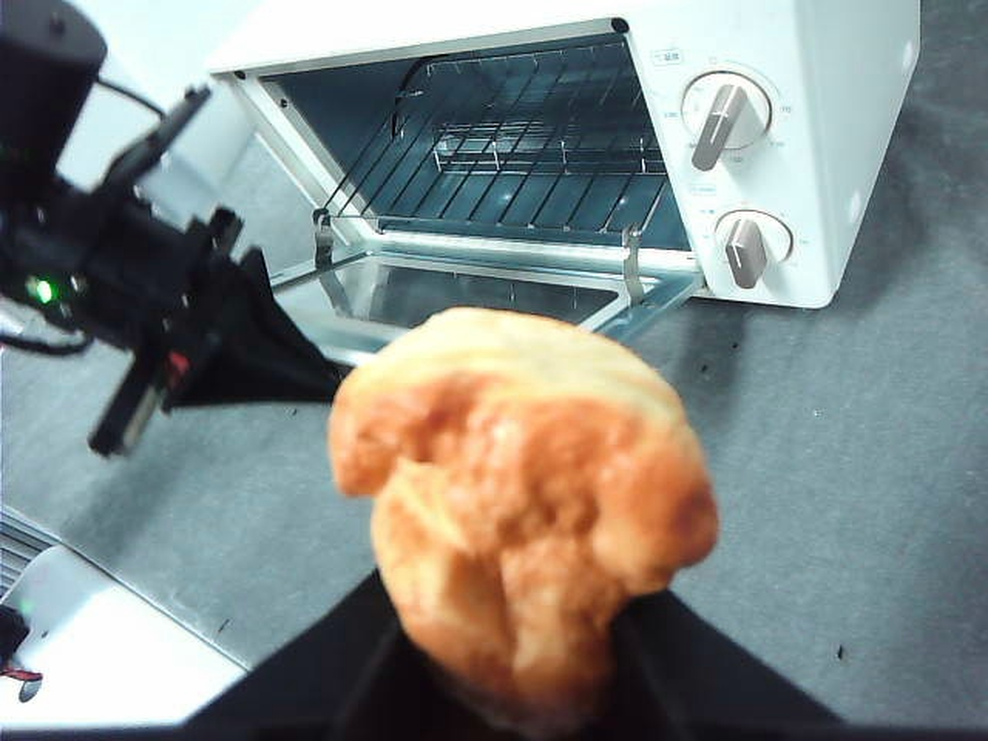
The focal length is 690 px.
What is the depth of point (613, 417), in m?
0.081
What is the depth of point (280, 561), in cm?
44.8
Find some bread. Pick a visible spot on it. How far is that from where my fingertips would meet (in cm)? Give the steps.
Where the fingertips would meet: pixel (512, 535), depth ≈ 12.3 cm
Bread: pixel (517, 494), depth ≈ 7.7 cm
Ahead = object depth - fingertip depth = 7.7 - 12.3 = -4.6 cm
Right of the fingertips ≈ 0.0 cm
Down from the fingertips ≈ -1.6 cm
Total distance = √(ahead² + right² + down²) = √((-4.6)² + 0.0² + (-1.6)²) = 4.9 cm
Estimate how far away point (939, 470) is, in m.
0.317
